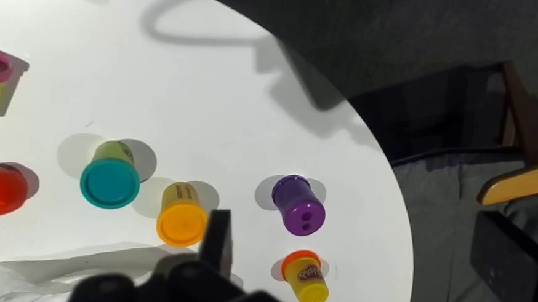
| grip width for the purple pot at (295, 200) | 4 cm. |
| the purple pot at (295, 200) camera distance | 47 cm. |
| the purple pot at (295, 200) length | 7 cm. |
